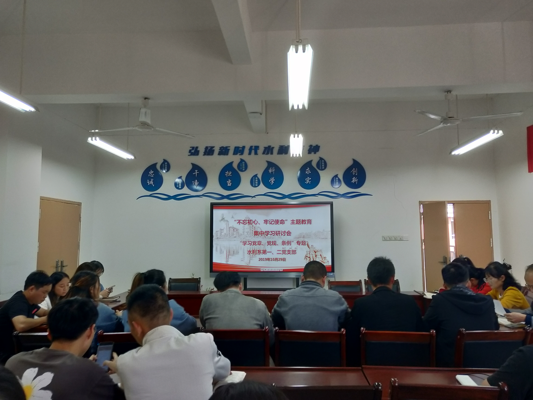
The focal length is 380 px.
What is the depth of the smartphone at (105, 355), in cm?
198.0
